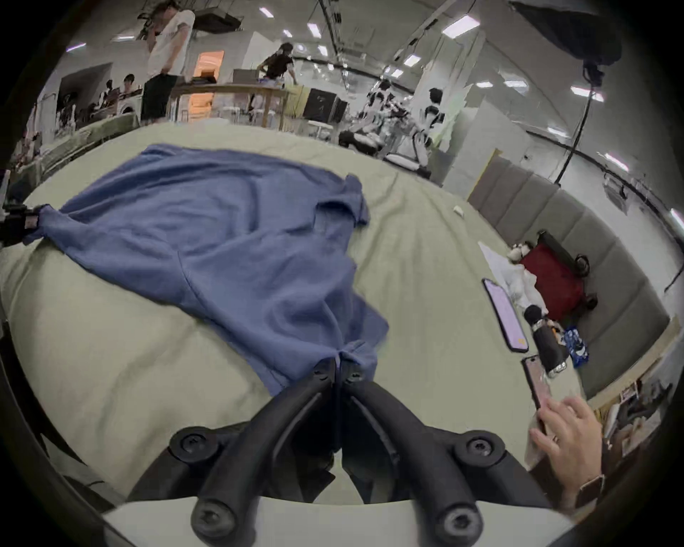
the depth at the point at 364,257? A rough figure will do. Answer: The camera is 0.27 m from the point at 364,257.
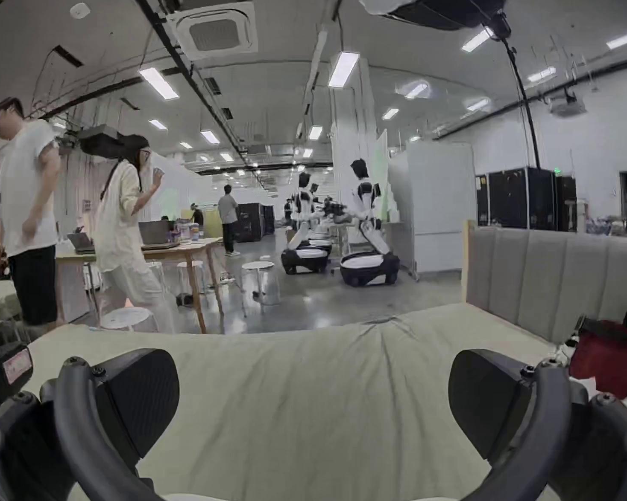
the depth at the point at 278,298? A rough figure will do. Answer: The camera is 2.60 m from the point at 278,298.
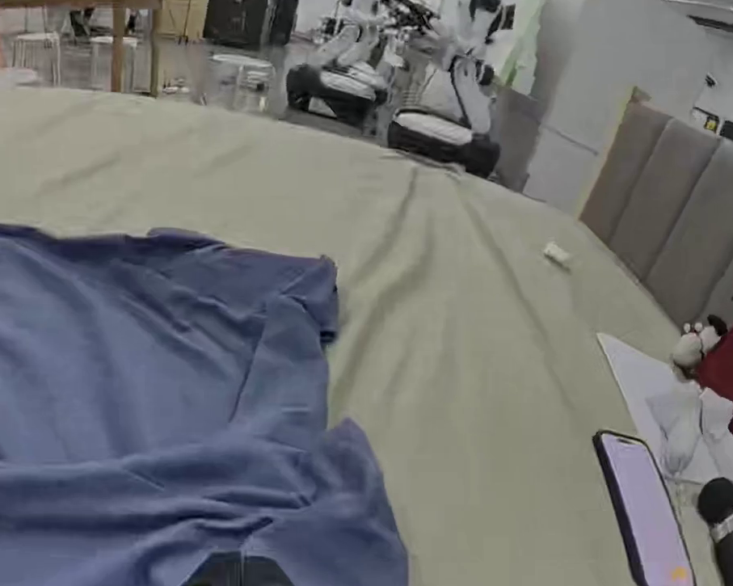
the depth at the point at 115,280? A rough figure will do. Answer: The camera is 0.32 m from the point at 115,280.
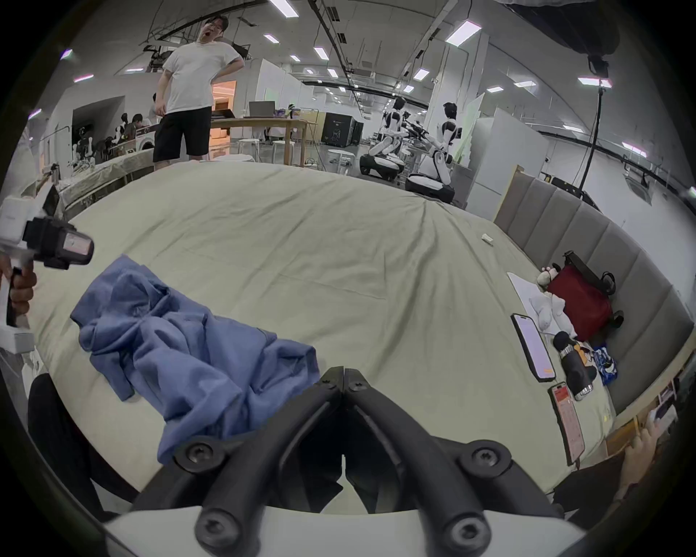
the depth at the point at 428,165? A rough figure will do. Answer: The camera is 3.00 m from the point at 428,165.
